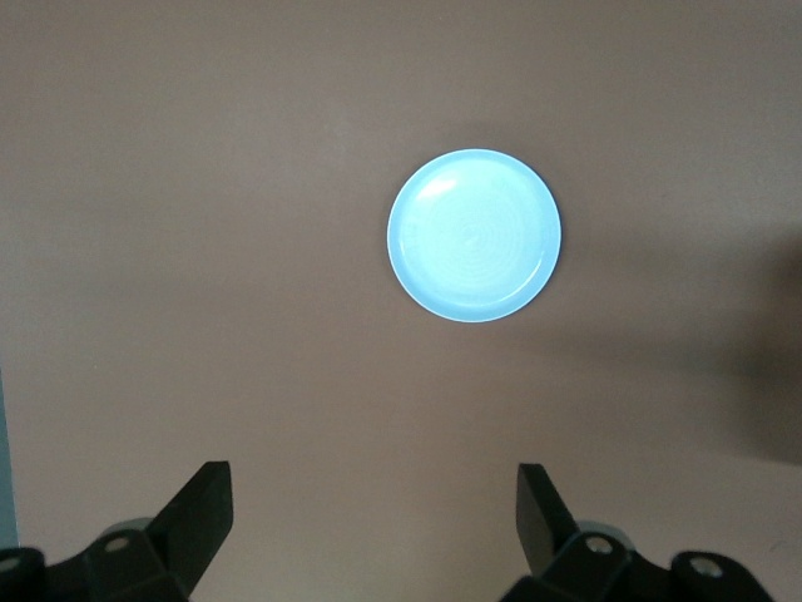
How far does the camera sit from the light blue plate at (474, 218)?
Close to 531 mm.
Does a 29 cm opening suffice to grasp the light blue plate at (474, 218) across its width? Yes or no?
Yes.
